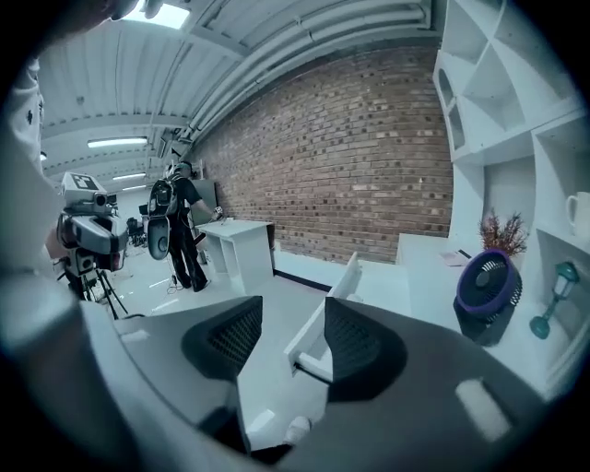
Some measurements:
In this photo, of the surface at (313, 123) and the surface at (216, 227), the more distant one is the surface at (216, 227).
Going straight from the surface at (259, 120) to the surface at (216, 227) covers 5.0 ft.
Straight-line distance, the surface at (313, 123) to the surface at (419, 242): 4.4 ft.
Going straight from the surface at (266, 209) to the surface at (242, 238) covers 1.8 ft.
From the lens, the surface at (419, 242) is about 2.3 ft away.
